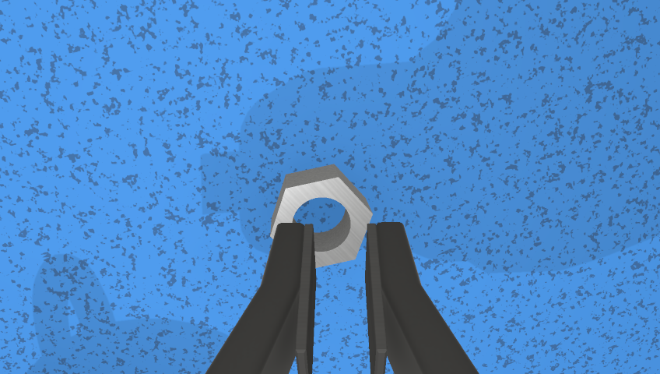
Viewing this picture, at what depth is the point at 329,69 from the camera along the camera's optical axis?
134 millimetres

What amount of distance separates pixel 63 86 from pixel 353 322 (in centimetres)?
11.3

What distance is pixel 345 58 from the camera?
133 mm

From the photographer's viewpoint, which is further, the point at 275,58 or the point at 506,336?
the point at 506,336

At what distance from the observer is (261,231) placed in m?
0.148

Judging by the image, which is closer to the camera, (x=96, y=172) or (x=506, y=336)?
(x=96, y=172)

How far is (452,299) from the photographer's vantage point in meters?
0.161

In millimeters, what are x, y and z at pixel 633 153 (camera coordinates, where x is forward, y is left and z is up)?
(150, -95, 11)

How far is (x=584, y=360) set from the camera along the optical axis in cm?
17.4

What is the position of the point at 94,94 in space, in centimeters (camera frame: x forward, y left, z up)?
(13.1, 6.5, 2.5)

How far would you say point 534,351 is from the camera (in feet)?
0.561

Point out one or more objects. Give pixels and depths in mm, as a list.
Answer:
- nut [337,188]: 131 mm

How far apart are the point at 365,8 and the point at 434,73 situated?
0.027 m

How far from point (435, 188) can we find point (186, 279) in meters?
0.083

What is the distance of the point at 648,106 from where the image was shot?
0.145 m

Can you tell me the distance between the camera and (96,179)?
0.453 feet
